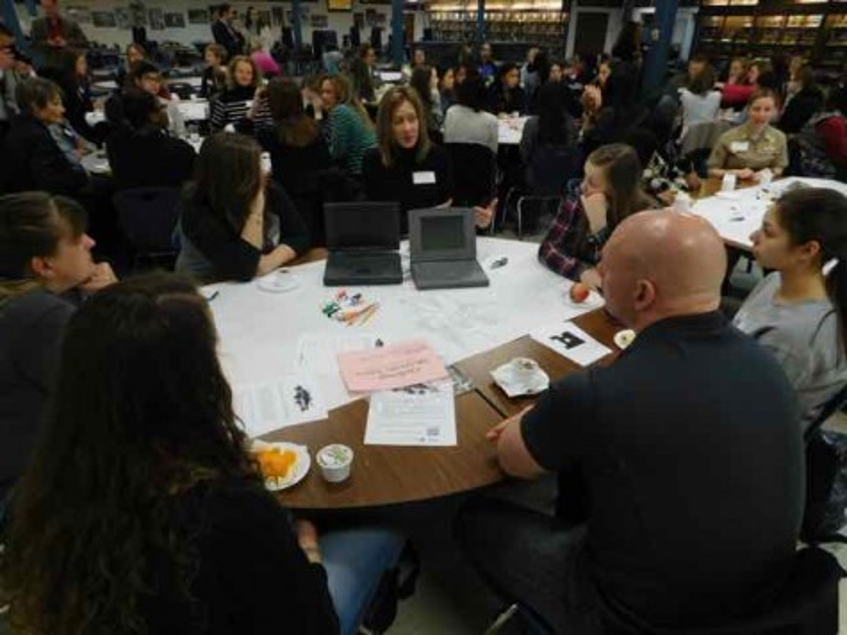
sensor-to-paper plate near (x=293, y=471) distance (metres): 1.53
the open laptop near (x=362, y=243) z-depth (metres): 2.46
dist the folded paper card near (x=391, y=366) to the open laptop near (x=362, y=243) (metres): 0.72
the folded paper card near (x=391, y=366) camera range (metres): 1.86
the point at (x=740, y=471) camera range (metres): 1.31
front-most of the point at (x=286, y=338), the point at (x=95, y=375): point at (x=95, y=375)
